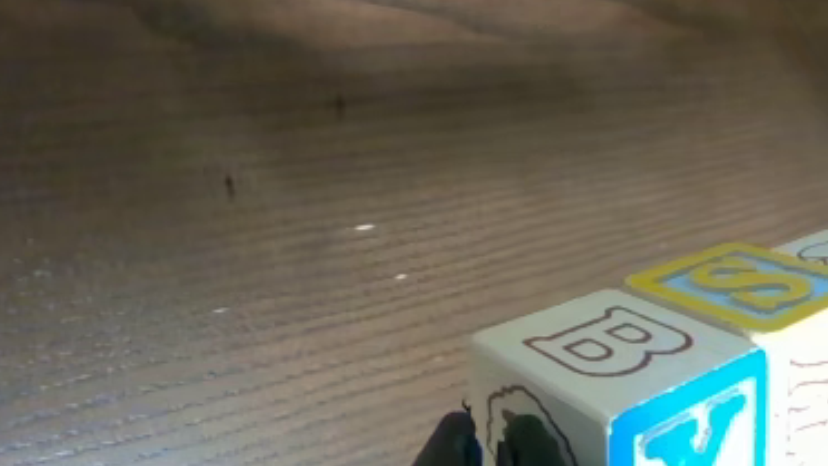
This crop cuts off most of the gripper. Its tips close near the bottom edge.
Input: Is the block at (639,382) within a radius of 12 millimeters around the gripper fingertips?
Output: No
